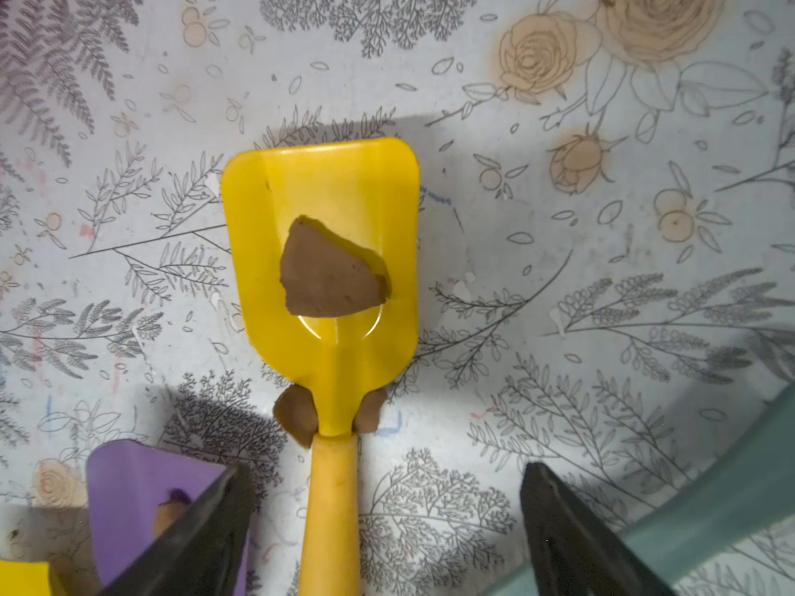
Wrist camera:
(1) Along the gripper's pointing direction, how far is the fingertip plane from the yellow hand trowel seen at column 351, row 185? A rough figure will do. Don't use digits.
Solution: Six centimetres.
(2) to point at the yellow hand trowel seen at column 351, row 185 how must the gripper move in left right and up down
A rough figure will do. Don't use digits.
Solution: Left: one centimetre, up: six centimetres.
